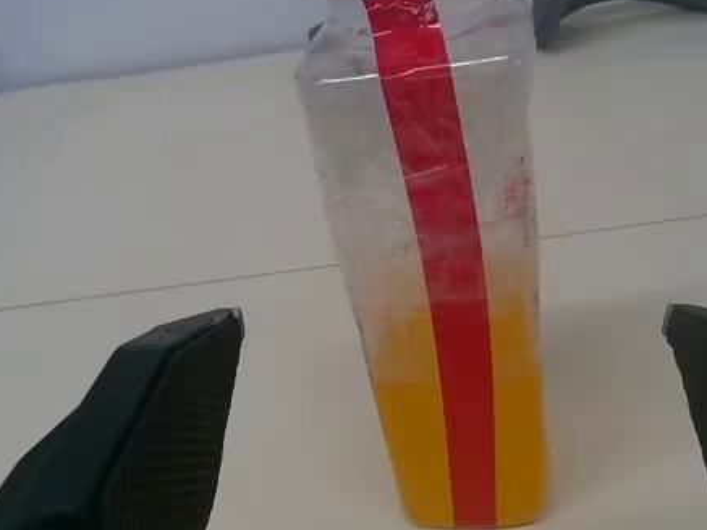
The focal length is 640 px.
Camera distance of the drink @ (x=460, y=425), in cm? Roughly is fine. Around 16 centimeters
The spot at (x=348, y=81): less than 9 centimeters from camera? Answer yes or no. No
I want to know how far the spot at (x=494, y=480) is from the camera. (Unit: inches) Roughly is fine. Around 7 inches
